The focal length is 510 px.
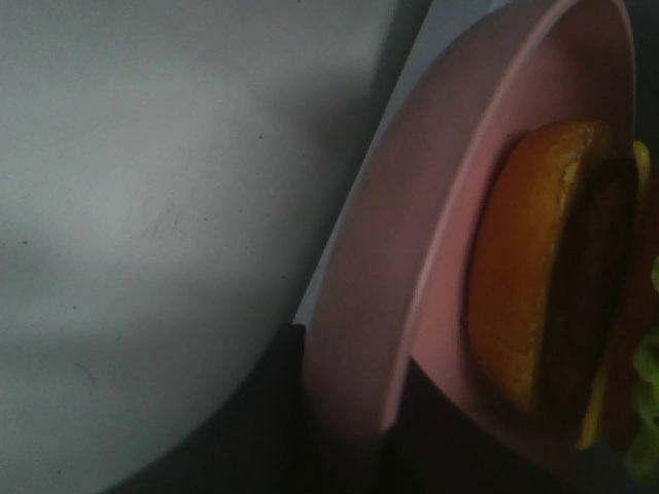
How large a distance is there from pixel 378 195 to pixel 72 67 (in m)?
0.103

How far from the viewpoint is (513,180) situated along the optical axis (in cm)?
15.1

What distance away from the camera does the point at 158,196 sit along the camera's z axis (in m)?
0.166

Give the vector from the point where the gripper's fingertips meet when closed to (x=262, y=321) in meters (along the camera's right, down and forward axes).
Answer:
(-0.027, 0.007, 0.087)

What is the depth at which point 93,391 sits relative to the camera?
0.166m

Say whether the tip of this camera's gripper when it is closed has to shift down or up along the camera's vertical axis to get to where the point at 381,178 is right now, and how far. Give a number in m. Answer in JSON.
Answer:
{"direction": "up", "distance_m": 0.039}

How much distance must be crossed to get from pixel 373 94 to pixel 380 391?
0.168 m

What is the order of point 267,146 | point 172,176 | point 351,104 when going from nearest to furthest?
point 172,176, point 267,146, point 351,104

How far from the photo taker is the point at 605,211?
0.454 feet

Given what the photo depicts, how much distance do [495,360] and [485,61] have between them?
0.318 ft

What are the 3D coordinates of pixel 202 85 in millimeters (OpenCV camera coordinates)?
(-41, -46, 168)

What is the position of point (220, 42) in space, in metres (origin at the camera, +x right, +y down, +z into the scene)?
(-0.035, -0.060, 0.169)

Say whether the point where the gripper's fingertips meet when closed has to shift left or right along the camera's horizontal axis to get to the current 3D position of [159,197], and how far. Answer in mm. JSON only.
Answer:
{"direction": "left", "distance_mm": 55}

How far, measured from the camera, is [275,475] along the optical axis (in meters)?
0.063

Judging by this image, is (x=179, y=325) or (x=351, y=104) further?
(x=351, y=104)

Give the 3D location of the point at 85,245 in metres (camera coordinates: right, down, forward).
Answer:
(-0.072, 0.006, 0.154)

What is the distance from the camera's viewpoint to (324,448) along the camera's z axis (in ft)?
0.268

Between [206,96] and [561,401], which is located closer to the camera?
[561,401]

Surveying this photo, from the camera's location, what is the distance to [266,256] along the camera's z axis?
0.662ft

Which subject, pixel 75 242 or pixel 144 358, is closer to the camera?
pixel 75 242

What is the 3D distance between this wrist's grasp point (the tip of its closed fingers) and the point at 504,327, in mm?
58

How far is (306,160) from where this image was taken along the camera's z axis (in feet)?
0.672

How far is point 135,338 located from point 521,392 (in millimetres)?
122

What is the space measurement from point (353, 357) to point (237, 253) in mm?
120

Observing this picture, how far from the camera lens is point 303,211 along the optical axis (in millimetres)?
210

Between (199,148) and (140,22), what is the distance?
4.1cm

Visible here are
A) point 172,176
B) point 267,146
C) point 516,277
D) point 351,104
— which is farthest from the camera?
point 351,104
